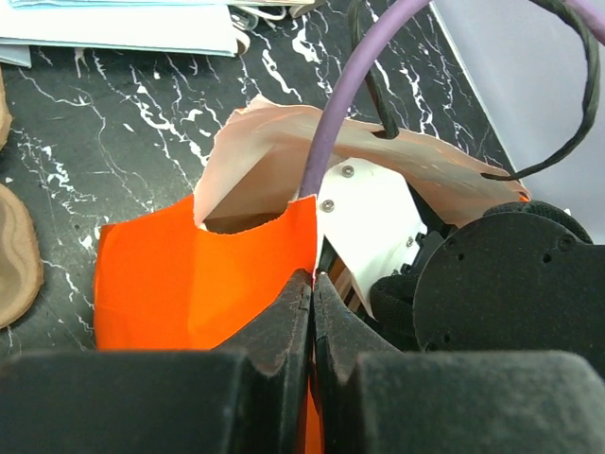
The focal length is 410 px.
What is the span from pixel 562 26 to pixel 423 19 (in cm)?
18.0

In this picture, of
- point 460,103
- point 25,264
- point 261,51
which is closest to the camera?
point 25,264

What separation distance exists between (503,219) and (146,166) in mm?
331

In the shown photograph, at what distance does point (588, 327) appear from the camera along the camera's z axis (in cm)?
9.6

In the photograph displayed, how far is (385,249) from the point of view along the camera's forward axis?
7.74 inches

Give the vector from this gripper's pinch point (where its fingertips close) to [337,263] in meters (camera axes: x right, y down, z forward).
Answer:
(0.013, -0.002, 0.042)

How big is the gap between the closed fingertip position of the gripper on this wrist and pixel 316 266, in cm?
1.2

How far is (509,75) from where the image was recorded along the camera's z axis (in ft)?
1.96

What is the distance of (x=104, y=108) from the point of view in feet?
1.21

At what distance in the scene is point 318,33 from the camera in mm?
485

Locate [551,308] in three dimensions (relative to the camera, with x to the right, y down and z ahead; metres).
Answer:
(0.065, 0.021, 0.104)

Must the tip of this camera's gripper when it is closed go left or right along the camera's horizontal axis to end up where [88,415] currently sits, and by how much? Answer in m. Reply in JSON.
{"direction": "left", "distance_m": 0.019}

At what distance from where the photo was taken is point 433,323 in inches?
5.12

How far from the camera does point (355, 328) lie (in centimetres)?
9.0

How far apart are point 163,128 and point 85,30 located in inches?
3.78

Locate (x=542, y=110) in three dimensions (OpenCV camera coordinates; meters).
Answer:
(0.355, -0.173, 0.588)

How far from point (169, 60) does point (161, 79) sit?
23 millimetres

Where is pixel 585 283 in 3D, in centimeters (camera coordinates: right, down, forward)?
(7.2, 1.4, 9.9)

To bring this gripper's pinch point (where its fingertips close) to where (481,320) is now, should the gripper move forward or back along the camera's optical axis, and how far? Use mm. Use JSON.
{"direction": "back", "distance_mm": 32}

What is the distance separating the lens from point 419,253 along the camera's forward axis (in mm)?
221

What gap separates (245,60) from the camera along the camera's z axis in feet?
1.43

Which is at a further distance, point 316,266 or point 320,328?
point 316,266

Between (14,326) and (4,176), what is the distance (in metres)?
0.12

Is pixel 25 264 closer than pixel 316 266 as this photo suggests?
No

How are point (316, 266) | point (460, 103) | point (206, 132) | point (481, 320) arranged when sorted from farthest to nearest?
1. point (460, 103)
2. point (206, 132)
3. point (316, 266)
4. point (481, 320)

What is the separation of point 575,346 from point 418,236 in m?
0.12

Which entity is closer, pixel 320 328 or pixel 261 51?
pixel 320 328
